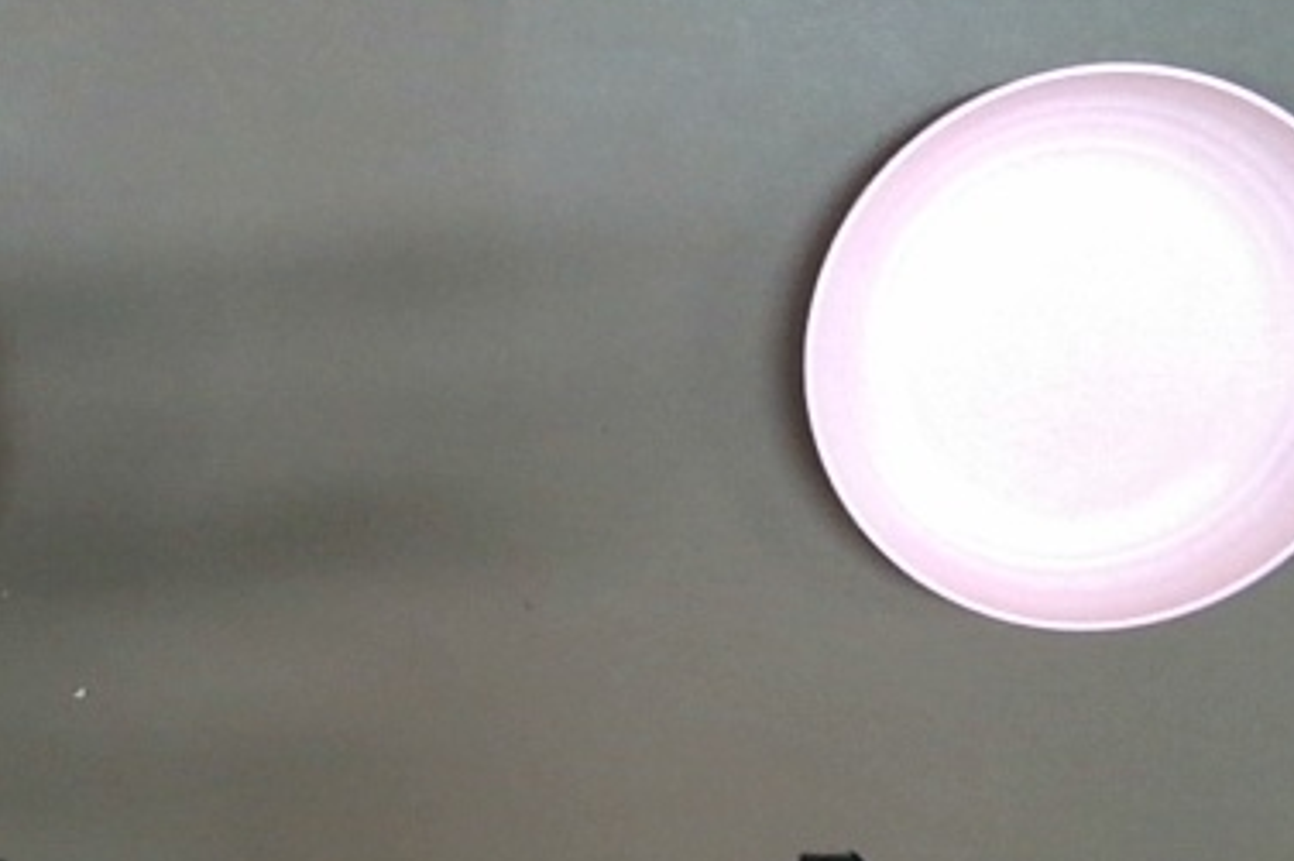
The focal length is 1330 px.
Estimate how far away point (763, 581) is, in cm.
50.6
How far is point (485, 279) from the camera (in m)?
0.49
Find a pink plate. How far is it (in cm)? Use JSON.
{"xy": [1100, 344], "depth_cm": 47.0}
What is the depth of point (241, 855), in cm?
55.3
